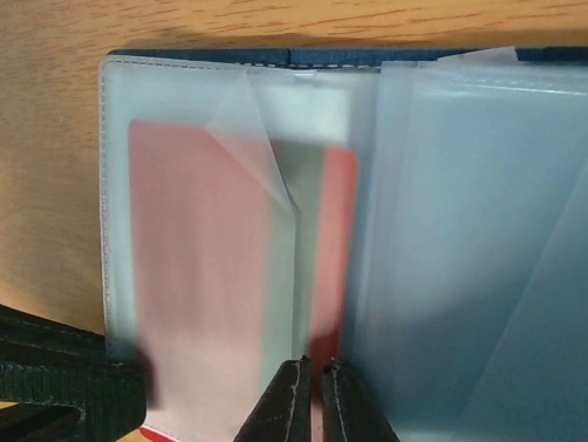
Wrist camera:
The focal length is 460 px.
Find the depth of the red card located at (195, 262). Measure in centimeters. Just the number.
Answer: 10.8
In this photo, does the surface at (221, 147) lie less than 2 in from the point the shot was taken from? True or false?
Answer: False
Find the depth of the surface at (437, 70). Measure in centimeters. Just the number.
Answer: 7.2
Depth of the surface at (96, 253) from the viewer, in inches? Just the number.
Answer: 5.8
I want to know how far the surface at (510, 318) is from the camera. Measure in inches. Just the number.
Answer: 2.9
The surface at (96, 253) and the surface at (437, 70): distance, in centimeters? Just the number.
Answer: 11.7
